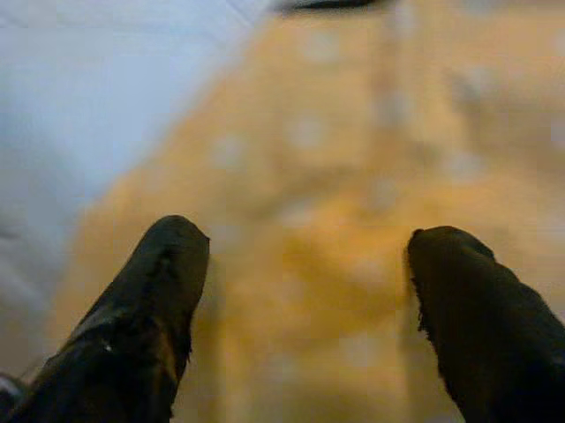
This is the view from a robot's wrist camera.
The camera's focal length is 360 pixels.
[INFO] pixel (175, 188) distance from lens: 11.8 centimetres
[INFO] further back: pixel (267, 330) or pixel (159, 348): pixel (267, 330)
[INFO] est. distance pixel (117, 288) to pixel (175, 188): 5.5 centimetres
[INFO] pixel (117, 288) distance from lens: 6.8 centimetres
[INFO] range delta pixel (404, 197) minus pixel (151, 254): 3.1 centimetres
